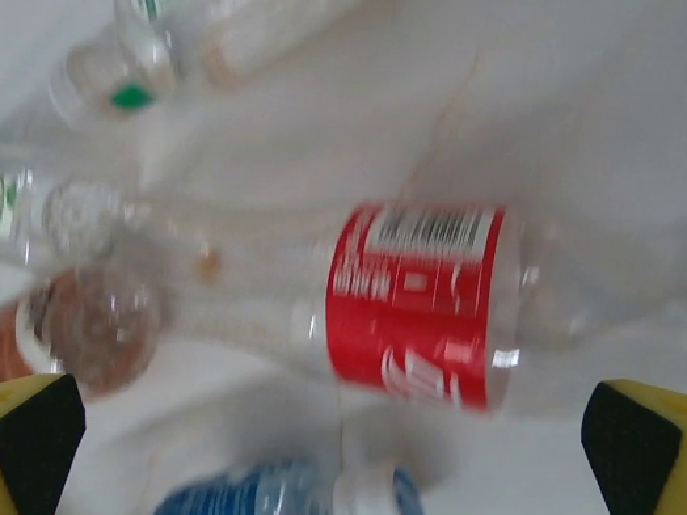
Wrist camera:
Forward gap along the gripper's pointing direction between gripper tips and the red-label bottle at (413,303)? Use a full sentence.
Only counting the approach direction, the red-label bottle at (413,303) is forward of the fingertip plane by 1.7 in.
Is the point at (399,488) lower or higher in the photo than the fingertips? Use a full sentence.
The point at (399,488) is lower in the photo.
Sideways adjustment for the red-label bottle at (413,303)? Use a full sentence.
Measured sideways from the fingers, the position of the red-label bottle at (413,303) is 0.8 in to the right.
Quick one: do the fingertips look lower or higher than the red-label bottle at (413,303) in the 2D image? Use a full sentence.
In the 2D image, the fingertips appear lower than the red-label bottle at (413,303).
